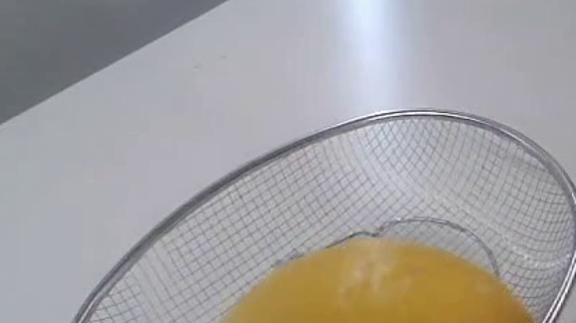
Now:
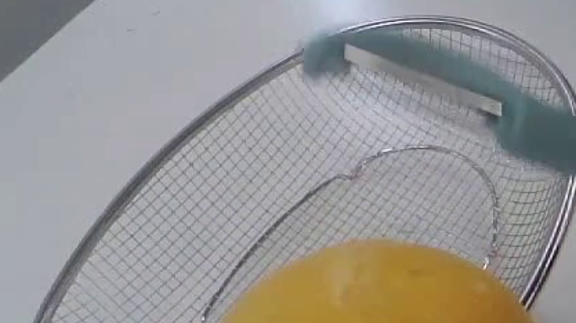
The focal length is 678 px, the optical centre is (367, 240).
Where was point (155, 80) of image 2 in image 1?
[211, 116]
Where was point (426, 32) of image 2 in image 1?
[463, 125]
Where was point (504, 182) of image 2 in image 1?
[508, 266]
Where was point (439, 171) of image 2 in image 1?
[453, 245]
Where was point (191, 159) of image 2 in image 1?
[240, 192]
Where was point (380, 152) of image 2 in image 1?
[404, 218]
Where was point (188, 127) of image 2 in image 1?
[244, 165]
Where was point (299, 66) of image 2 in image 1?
[347, 132]
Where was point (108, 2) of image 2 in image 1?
[178, 38]
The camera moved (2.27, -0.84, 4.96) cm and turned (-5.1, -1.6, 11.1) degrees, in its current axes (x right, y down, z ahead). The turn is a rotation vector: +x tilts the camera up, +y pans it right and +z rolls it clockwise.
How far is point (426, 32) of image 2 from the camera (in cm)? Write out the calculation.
Same point in image 1: (463, 125)
Lens distortion: small
With the camera's turn undone = (463, 125) rotated by (5.1, 1.6, -11.1) degrees = (454, 43)
Disparity in x = 454 − 426 = 28 px
Pixels from centre = 454 − 367 = 87 px
Depth = (focal length × move right − pixels from centre × move ahead) / disparity = (678 × 2.27 − 87 × 4.96) / 28 = (1539.06 − 431.52) / 28 = 1107.54 / 28 = 39.6 cm
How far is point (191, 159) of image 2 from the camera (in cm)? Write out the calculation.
Same point in image 1: (240, 192)
Lens distortion: small
With the camera's turn undone = (240, 192) rotated by (5.1, 1.6, -11.1) degrees = (246, 155)
Disparity in x = 246 − 191 = 55 px
Pixels from centre = 246 − 367 = -121 px
Depth = (focal length × move right − pixels from centre × move ahead) / disparity = (678 × 2.27 − (-121) × 4.96) / 55 = (1539.06 − (-600.16)) / 55 = 2139.22 / 55 = 38.9 cm
